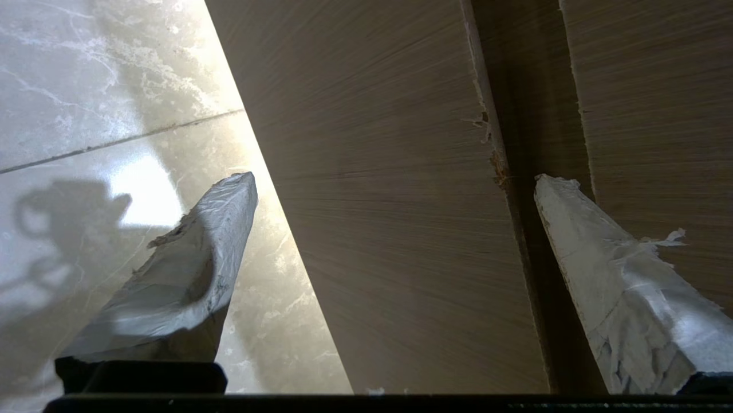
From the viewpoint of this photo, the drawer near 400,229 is 18.3 cm away.
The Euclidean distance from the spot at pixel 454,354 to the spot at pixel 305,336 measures 45.7 cm.
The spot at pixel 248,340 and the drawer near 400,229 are 45.3 cm apart.
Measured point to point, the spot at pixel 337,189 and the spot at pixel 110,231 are 37.6 cm apart.
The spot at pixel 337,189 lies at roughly 22.7 cm from the camera.
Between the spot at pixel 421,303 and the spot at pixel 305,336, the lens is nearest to the spot at pixel 421,303.
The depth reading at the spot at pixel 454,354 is 18.8 cm.
